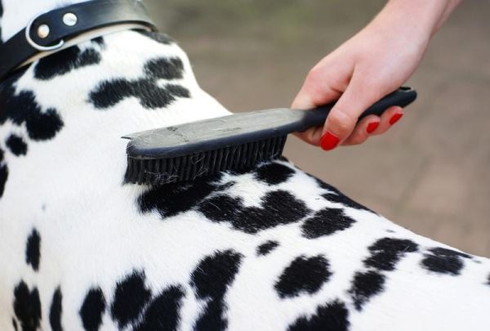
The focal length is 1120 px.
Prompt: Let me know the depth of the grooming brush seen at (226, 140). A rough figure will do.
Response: ~32 inches

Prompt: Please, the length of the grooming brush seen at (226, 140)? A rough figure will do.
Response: ~8 inches

